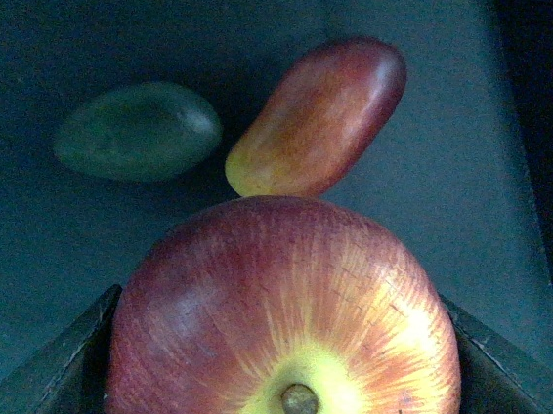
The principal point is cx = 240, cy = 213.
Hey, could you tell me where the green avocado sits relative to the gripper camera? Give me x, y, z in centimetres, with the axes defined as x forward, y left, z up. [21.4, 5.6, 4.5]
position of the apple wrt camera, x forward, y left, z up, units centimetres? [6.6, -0.5, -0.8]
